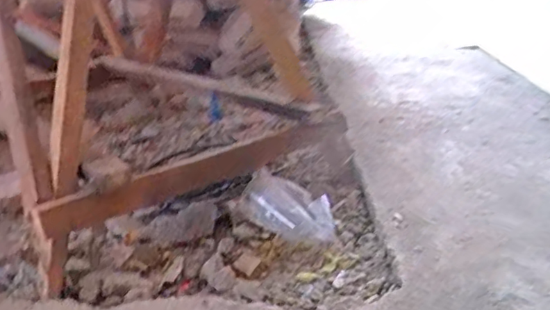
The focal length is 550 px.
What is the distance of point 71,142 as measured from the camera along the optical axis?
0.989 meters

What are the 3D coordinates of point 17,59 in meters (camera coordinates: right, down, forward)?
(-0.514, -0.191, 1.108)

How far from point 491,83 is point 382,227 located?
0.982 meters

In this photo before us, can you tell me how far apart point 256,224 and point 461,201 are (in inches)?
17.55

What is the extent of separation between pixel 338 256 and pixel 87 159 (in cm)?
51.1

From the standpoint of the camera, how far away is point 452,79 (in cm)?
187.4

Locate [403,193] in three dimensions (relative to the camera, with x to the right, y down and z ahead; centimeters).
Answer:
(28.8, 8.7, 124.3)

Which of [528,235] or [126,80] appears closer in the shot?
[528,235]

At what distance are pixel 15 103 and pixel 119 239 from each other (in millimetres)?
345

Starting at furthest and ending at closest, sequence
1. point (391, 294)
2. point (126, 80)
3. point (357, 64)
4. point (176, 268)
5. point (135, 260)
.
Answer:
point (357, 64)
point (126, 80)
point (135, 260)
point (176, 268)
point (391, 294)

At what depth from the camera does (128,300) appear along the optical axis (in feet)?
3.177

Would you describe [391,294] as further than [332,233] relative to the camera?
No

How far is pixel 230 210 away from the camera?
1233 millimetres

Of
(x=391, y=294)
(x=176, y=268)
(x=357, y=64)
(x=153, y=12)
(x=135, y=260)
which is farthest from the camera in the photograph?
(x=357, y=64)

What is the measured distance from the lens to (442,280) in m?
0.942

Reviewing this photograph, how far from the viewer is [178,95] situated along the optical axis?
209.7 centimetres

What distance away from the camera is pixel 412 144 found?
55.91 inches

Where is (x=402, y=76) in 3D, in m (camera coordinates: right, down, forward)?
(0.468, -0.289, 2.034)

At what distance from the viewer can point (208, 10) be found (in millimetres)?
2275

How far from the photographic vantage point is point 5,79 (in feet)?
3.565

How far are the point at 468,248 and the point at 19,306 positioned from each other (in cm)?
79.7

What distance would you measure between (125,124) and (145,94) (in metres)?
0.331

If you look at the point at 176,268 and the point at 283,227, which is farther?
the point at 283,227
